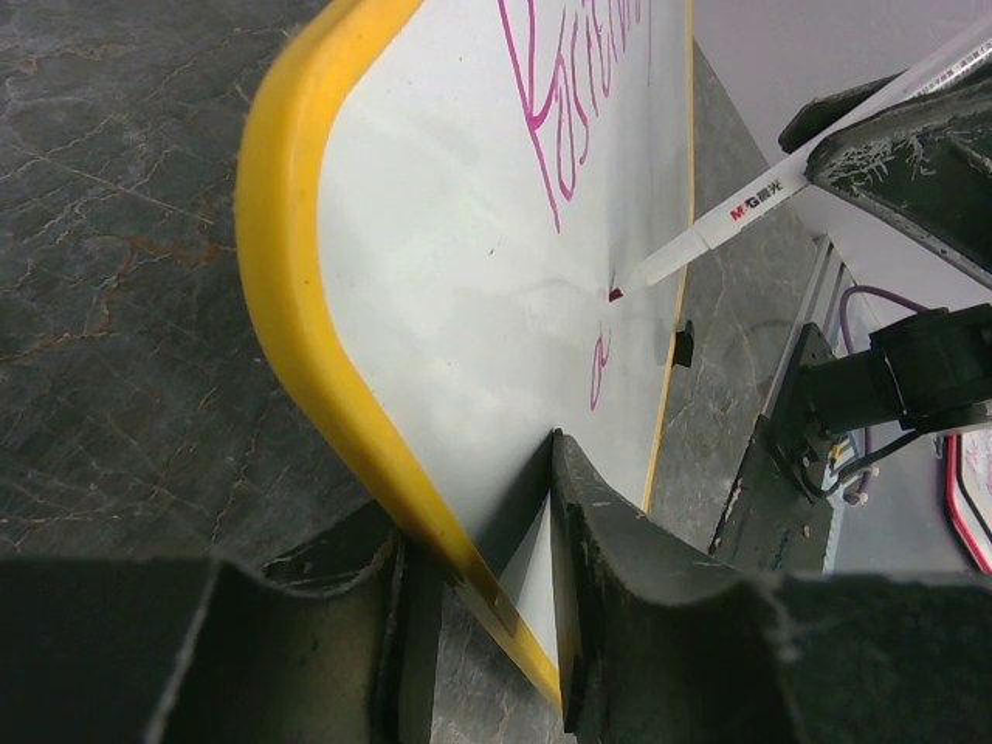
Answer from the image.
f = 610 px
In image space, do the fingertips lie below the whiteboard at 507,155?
yes
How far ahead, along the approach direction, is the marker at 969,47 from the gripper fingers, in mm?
77 mm
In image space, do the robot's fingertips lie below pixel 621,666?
no
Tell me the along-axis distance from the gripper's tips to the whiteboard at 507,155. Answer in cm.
1.7 cm
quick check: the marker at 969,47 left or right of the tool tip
right
